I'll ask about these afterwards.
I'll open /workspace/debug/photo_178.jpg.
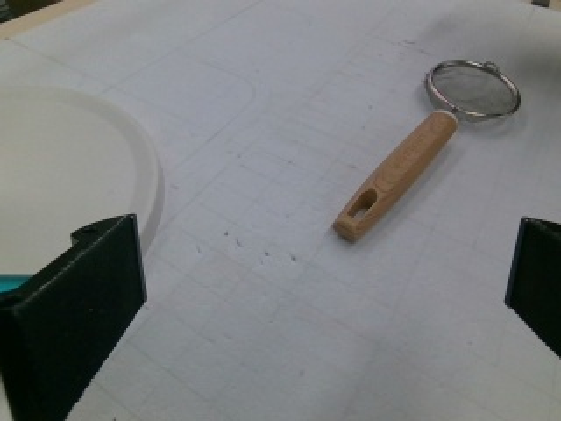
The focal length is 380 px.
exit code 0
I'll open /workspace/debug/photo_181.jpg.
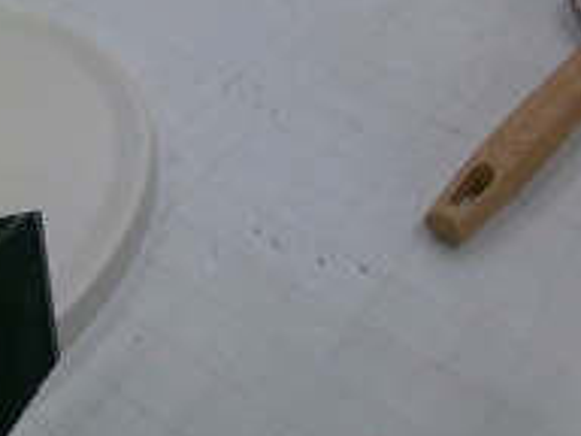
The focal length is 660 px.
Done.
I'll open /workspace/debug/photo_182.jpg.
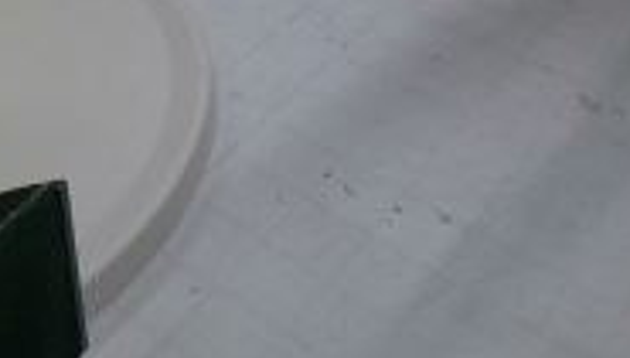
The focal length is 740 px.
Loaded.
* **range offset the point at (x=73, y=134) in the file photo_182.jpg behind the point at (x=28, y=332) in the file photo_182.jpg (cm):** 14.9
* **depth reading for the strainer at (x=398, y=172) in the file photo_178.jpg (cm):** 21.8
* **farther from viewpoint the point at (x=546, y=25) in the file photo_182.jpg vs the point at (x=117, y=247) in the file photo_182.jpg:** point at (x=546, y=25) in the file photo_182.jpg
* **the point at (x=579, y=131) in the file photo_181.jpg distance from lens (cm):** 26.5
